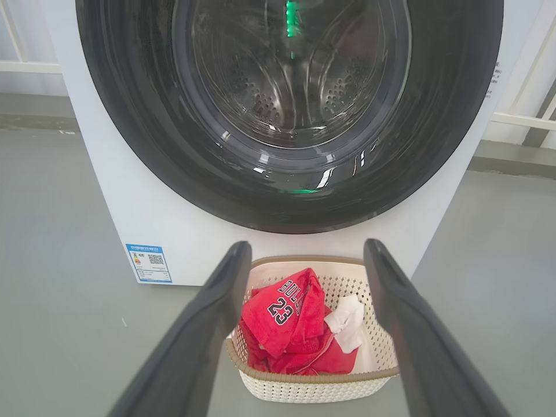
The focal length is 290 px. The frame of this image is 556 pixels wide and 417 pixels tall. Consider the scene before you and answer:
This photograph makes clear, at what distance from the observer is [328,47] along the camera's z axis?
0.38 m

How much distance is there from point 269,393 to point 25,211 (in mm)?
874

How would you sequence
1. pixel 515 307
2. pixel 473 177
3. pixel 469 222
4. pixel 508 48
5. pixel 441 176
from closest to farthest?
pixel 508 48 < pixel 441 176 < pixel 515 307 < pixel 469 222 < pixel 473 177

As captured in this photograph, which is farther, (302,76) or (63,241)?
(63,241)

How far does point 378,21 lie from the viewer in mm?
331

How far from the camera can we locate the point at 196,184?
44.5cm

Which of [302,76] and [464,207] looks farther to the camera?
[464,207]

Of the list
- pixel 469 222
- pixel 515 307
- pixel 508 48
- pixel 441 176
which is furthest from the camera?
pixel 469 222

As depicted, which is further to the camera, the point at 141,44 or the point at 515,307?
the point at 515,307

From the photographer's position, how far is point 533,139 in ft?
4.20

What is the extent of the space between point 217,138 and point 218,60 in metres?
0.11

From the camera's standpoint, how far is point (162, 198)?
0.51 metres

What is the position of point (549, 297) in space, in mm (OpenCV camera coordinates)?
(707, 234, 661)

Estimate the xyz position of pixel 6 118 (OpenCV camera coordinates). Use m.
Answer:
(-1.086, -0.361, 1.178)

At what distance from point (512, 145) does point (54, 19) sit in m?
1.74

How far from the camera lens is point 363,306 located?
0.56 metres

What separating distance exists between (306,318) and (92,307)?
1.570ft

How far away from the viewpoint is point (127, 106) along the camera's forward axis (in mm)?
386

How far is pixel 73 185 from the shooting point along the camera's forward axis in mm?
975

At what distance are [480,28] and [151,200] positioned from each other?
536 mm

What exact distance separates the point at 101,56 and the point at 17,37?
1.24 m

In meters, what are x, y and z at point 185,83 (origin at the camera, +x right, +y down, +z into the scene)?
(-0.128, -0.175, 0.402)

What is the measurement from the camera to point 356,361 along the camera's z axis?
51.4 centimetres
